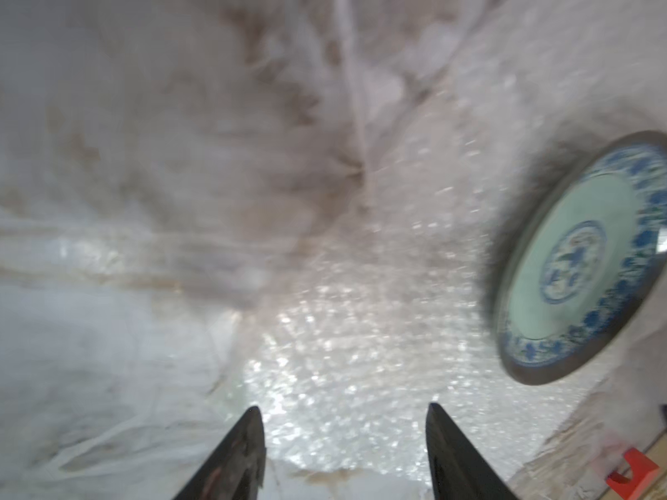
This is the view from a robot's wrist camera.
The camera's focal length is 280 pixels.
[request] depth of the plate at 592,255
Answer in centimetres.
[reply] That's 18.1 cm.
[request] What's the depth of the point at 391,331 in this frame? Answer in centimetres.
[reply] Roughly 14.9 cm from the viewpoint.
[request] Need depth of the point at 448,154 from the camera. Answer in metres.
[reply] The camera is 0.122 m from the point at 448,154.
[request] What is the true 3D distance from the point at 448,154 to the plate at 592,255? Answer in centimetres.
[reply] About 14.5 cm, straight-line.
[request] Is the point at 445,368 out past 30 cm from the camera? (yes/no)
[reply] no
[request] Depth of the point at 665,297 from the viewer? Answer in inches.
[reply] Maybe 9.6 in.
